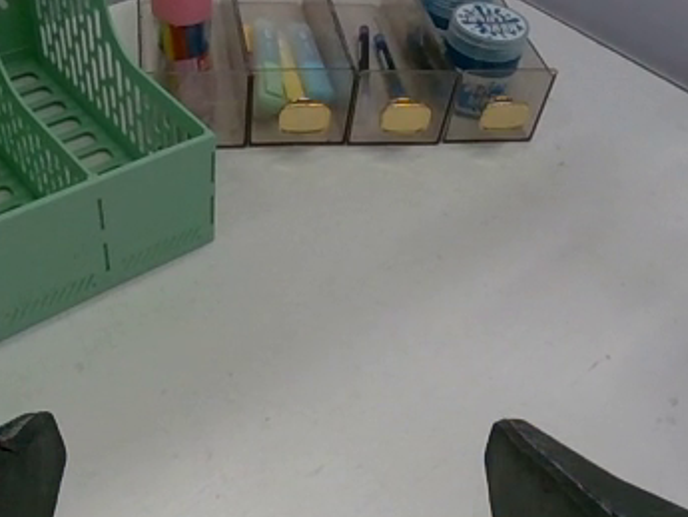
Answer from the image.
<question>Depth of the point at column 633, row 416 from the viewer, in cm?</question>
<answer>Approx. 48.3 centimetres.</answer>
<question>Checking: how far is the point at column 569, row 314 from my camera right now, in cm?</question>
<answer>Approx. 53.7 centimetres.</answer>
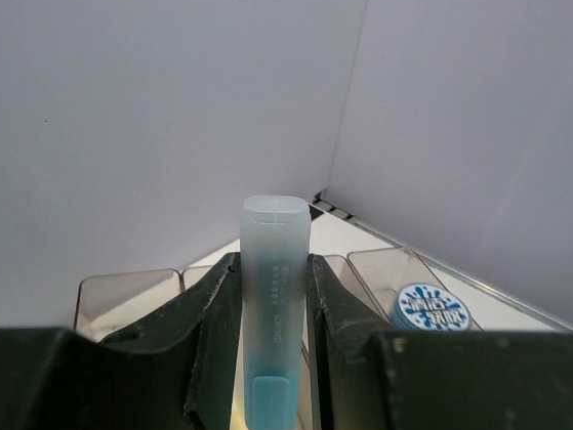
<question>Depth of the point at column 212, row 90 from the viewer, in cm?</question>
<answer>Approx. 37.1 centimetres.</answer>
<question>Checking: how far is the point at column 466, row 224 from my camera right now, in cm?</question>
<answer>Approx. 52.4 centimetres.</answer>
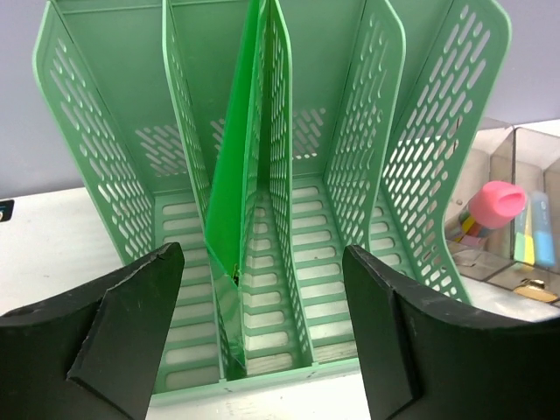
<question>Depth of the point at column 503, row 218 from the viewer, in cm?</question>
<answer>Approx. 34.0 centimetres.</answer>
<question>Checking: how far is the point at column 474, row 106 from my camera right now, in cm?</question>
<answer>Approx. 28.3 centimetres.</answer>
